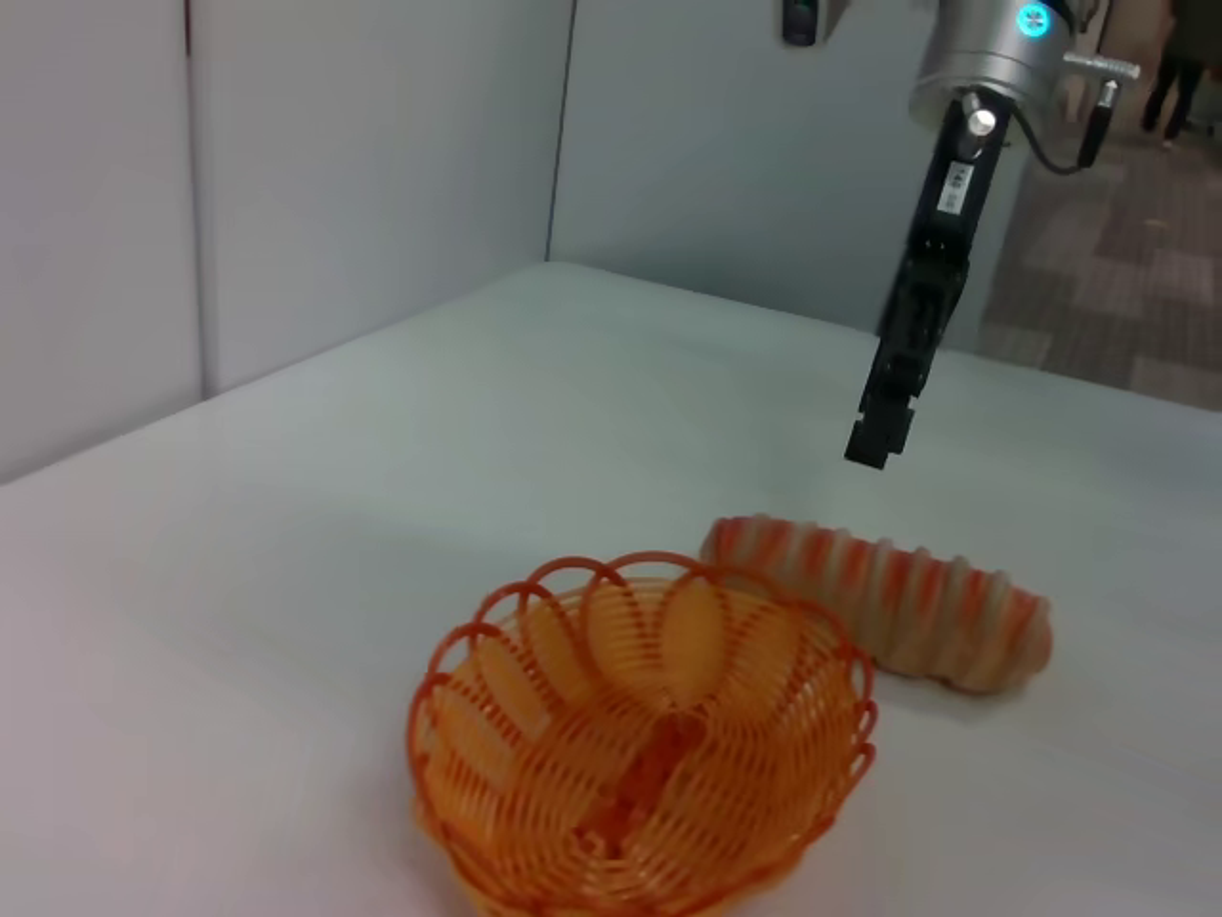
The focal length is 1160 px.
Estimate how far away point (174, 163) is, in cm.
53.9
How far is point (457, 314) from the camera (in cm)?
77.6
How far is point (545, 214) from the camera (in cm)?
87.9
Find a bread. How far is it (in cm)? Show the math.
Location: (884, 595)
Opposite edges: (702, 553), (1052, 650)
Size in pixels = sqrt((1052 - 702)**2 + (650 - 553)**2) = 363 px
True size ~ 13.4 cm
Depth = focal length * true size / size in pixels = 1160 * 13.4 / 363 = 42.8 cm
